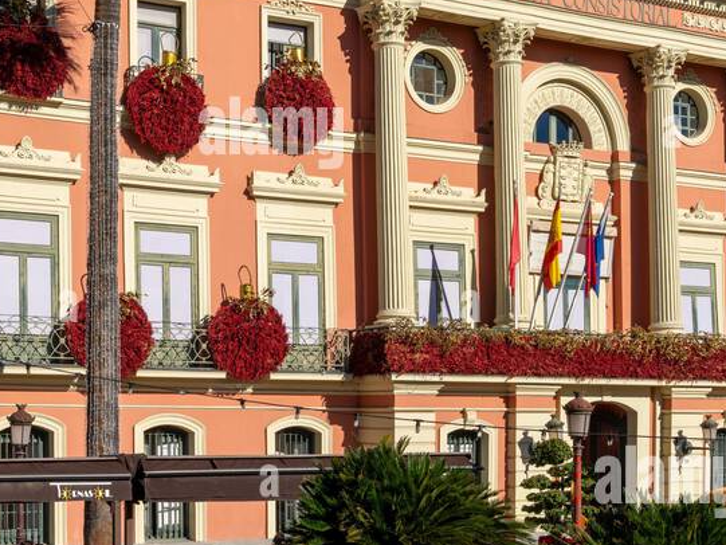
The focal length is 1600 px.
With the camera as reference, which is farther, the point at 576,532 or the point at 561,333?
the point at 561,333

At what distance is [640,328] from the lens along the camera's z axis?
40194 mm

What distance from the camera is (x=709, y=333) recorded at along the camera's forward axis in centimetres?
4157

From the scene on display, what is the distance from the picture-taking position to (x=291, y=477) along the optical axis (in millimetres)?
25174

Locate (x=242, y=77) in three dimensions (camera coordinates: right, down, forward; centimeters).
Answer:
(-264, -427, 3487)

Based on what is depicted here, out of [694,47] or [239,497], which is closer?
[239,497]

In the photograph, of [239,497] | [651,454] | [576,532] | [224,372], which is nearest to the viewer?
[576,532]

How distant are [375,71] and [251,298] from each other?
6214 millimetres

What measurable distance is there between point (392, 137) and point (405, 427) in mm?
6383

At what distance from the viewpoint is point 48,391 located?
31547 mm

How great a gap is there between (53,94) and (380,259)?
8.27 metres

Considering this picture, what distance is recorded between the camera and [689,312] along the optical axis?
41862mm

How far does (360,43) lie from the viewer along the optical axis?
36630 millimetres

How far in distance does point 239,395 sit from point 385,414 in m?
3.38

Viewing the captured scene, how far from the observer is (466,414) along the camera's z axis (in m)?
36.4

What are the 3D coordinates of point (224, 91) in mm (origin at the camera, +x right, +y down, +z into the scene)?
(-2997, -3914, 34550)

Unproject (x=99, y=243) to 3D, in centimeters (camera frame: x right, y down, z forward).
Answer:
(-472, -51, 2857)

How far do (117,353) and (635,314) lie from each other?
16459 mm

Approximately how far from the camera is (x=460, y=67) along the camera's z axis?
124 feet

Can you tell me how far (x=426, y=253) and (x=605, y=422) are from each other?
22.4 feet

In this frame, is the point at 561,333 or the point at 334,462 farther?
the point at 561,333

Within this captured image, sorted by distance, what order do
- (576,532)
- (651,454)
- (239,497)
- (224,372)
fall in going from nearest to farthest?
(576,532) → (239,497) → (224,372) → (651,454)

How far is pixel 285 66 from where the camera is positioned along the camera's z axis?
3494 centimetres
